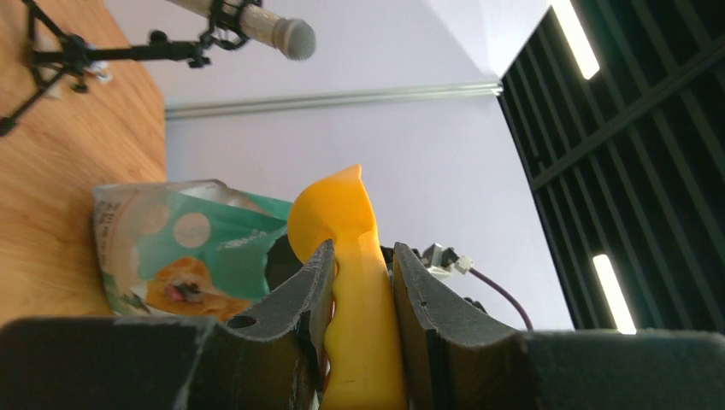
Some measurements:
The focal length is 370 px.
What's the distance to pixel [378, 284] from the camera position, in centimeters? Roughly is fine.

14 cm or so.

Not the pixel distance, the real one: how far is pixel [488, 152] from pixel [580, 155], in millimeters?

Just about 1480 mm.

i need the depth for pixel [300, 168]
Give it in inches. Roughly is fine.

Around 38 in.

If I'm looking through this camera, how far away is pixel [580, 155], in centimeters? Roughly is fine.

It's 218 cm away.

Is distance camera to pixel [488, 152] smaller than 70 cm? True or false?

False

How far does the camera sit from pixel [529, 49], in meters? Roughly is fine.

Its depth is about 2.52 m.

